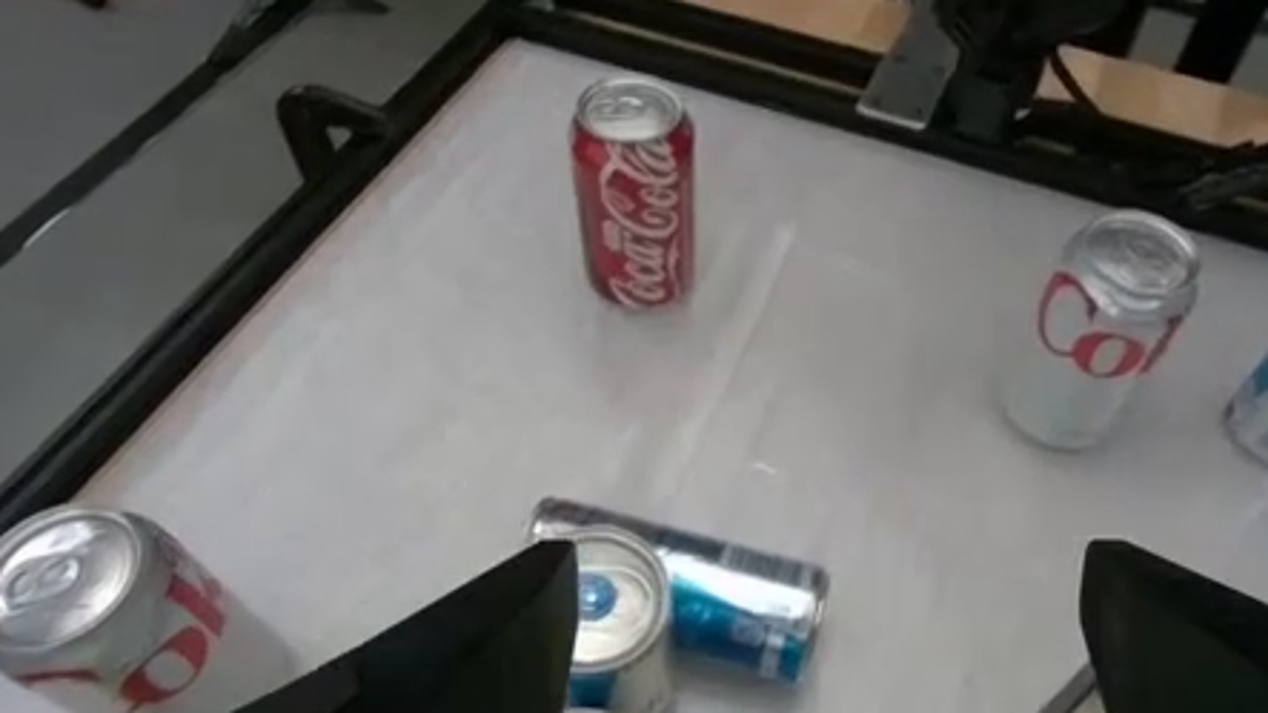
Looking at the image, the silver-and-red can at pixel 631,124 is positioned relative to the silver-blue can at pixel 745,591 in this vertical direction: up.
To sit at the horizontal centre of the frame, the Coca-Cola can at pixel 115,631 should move right.
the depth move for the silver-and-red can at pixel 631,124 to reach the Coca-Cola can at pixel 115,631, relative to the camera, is closer
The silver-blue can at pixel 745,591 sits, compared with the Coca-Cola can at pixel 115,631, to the right in the photo.
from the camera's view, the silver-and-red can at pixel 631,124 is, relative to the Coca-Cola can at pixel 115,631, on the right.
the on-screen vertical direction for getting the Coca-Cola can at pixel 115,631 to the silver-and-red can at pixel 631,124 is up
